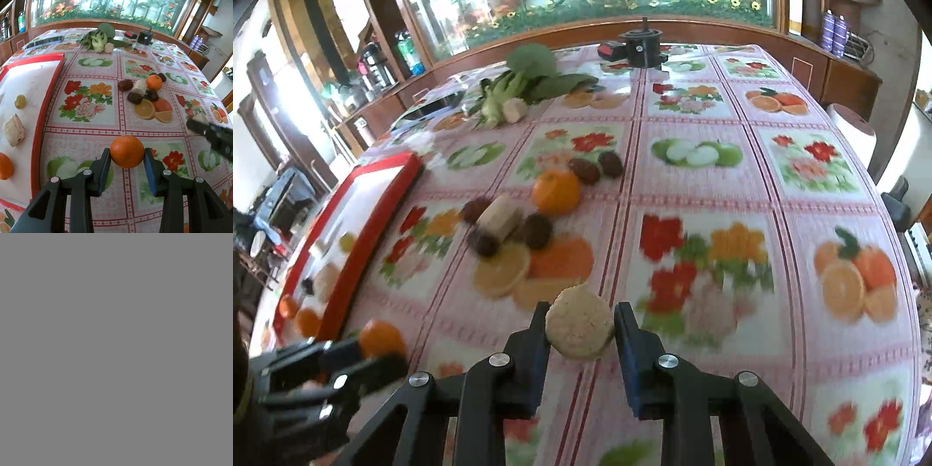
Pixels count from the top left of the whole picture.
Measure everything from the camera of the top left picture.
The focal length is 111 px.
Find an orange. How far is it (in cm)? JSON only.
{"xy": [126, 151], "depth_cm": 10.0}
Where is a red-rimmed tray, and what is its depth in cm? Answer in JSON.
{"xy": [37, 124], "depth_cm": 10.3}
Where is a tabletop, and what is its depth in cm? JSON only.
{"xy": [91, 131], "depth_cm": 14.9}
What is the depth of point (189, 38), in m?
1.021
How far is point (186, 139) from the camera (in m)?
0.185
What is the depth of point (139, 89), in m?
0.188
